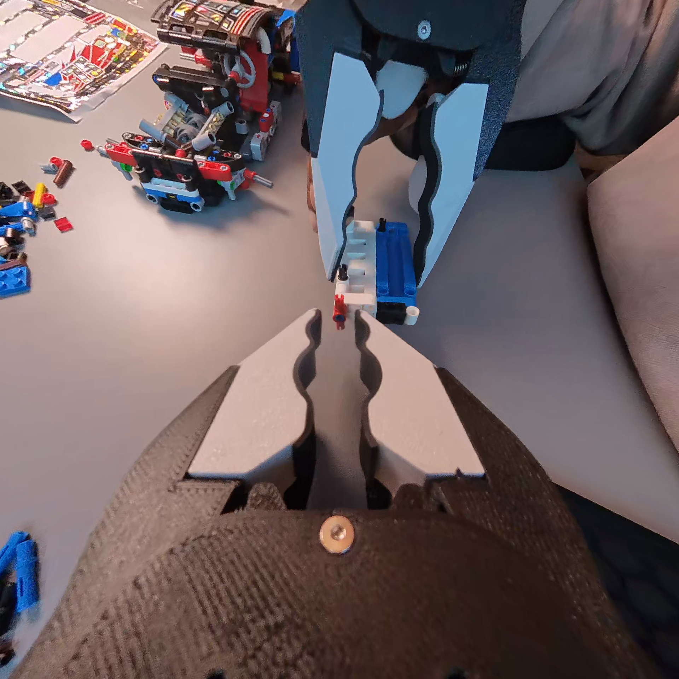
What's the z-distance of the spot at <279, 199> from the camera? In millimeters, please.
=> 229 millimeters
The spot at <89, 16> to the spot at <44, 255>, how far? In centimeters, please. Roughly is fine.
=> 31 centimeters
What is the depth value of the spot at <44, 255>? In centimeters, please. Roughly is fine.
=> 19 centimeters
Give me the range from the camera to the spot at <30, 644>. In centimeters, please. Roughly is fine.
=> 11 centimeters
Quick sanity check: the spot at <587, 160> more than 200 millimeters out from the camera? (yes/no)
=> yes
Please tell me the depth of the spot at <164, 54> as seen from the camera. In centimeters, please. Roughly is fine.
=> 31 centimeters
